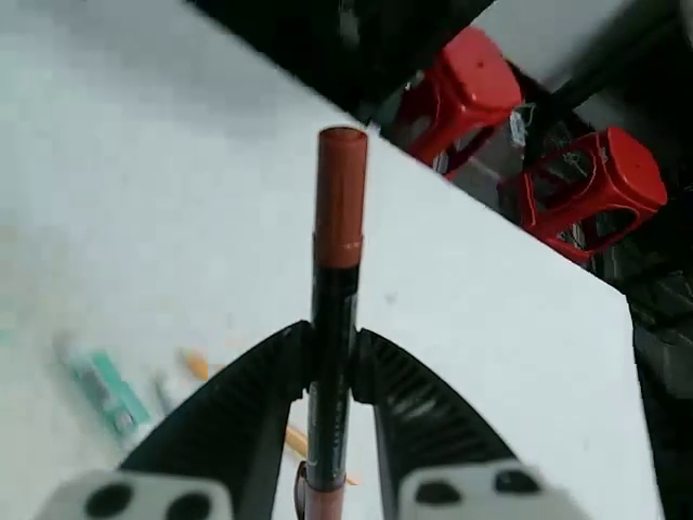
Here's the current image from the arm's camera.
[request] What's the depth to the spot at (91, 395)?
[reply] about 29 cm
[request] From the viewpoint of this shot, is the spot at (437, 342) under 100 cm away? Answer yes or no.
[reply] yes
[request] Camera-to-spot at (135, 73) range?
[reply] about 38 cm
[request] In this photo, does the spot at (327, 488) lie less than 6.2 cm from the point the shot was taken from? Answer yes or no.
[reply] no
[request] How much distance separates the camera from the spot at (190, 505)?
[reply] about 7 cm
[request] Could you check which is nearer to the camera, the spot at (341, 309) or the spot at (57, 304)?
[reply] the spot at (341, 309)
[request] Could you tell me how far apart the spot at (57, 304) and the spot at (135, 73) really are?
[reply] about 19 cm
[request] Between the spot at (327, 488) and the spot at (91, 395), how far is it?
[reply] about 20 cm
